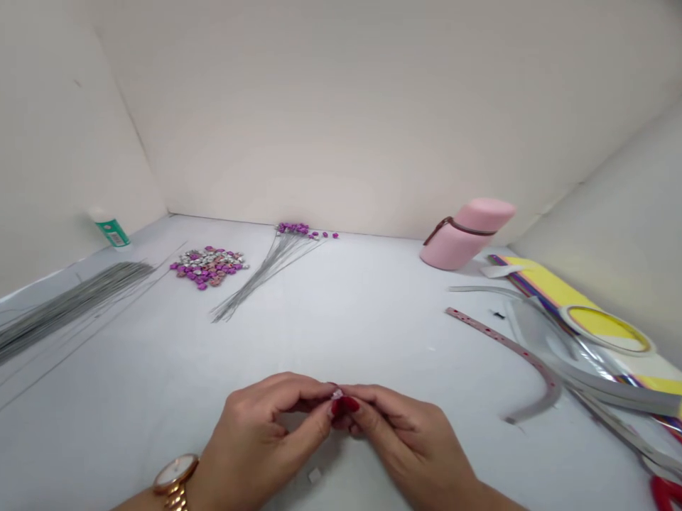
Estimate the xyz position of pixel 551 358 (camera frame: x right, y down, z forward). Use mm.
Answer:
(248, 170, 346)

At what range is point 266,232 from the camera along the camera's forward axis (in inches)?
18.22

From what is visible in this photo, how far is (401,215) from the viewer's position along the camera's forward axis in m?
0.630

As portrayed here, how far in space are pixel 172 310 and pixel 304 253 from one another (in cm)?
25.7

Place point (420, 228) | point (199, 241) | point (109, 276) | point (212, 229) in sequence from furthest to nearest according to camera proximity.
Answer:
point (420, 228) > point (212, 229) > point (199, 241) > point (109, 276)

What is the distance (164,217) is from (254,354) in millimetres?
454

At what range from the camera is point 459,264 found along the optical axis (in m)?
0.477

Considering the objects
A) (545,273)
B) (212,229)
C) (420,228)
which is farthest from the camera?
(420,228)

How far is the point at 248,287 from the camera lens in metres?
0.322

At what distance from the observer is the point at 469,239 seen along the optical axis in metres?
0.434

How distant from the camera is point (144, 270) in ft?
0.957

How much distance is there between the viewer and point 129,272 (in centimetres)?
28.0

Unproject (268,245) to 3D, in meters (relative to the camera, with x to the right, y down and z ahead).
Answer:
(-0.148, -0.028, 0.427)

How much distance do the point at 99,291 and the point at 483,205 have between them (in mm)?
606

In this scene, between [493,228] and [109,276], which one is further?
[493,228]

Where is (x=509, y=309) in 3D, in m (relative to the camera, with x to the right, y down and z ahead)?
(0.249, 0.113, 0.421)

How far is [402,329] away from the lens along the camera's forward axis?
0.330 meters

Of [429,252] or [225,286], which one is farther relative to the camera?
[429,252]

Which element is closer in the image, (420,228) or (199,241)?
(199,241)

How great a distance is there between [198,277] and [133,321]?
0.369 feet

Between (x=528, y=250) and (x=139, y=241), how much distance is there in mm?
836

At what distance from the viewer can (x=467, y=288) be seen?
445mm

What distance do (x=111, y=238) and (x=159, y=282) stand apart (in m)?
0.148
